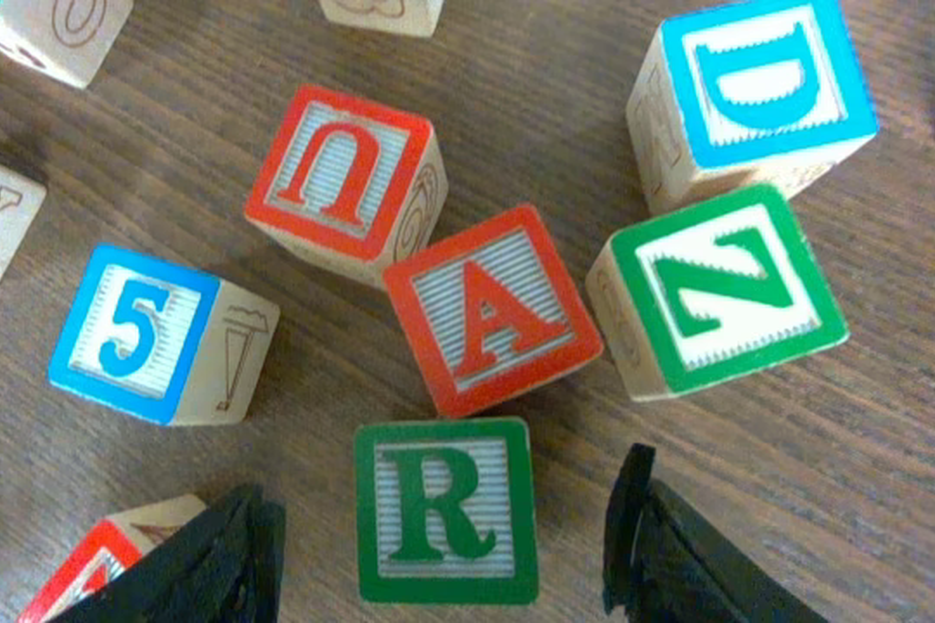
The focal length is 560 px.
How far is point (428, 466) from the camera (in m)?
0.095
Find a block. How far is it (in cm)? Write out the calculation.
Pixel: (167, 334)
Endpoints: (72, 308), (257, 377)
Size in pixels = sqrt((257 - 72)**2 + (377 - 308)**2) = 197 px
Actual size ~ 4.0 cm
Depth = focal length * actual size / size in pixels = 560 * 4.0 / 197 = 11.4 cm
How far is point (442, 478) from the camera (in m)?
0.095
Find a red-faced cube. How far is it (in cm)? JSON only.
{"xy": [125, 537], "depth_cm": 10.2}
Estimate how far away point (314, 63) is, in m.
0.146
